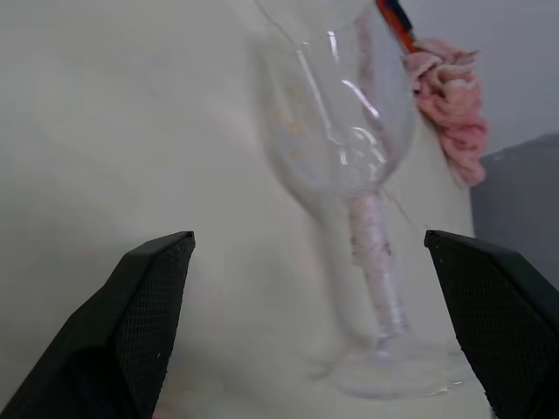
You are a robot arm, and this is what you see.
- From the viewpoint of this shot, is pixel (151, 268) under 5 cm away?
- no
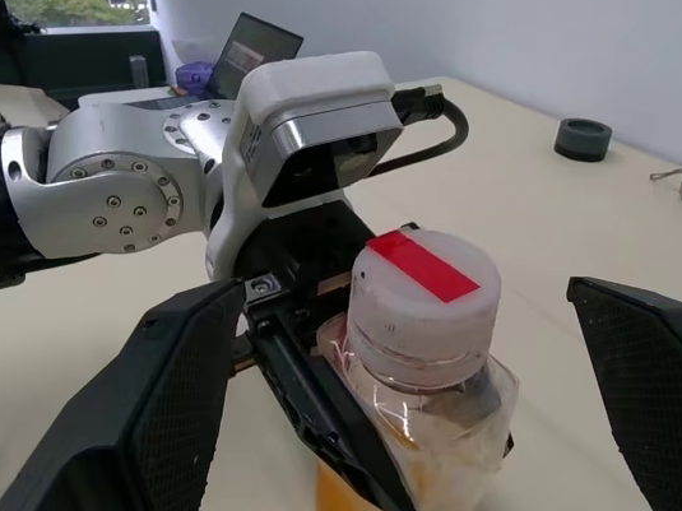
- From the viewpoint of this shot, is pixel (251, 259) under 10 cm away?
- no
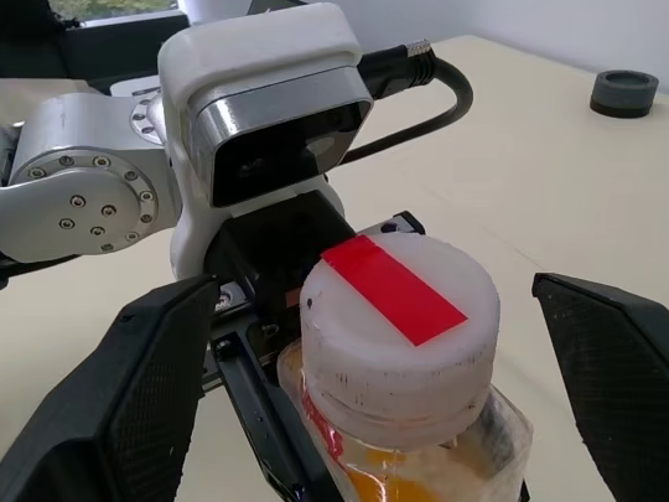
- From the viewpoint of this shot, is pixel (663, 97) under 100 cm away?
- yes
